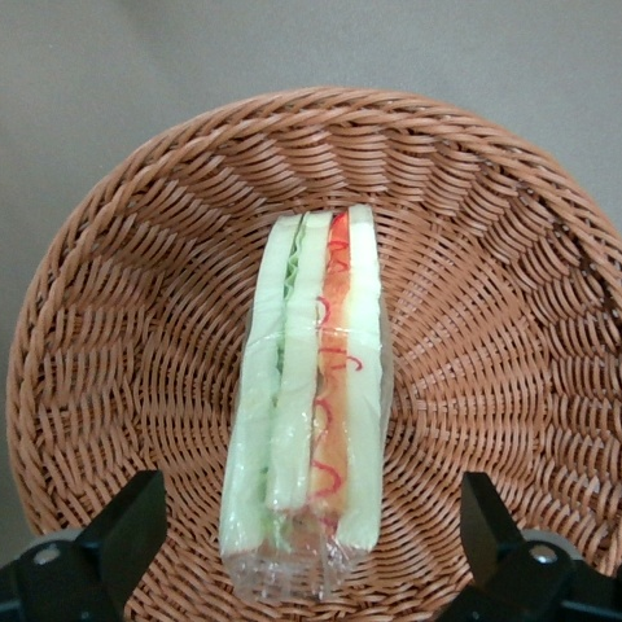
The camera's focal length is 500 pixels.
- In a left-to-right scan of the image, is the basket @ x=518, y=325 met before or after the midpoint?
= after
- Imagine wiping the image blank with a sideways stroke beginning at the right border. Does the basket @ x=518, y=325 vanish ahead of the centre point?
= yes
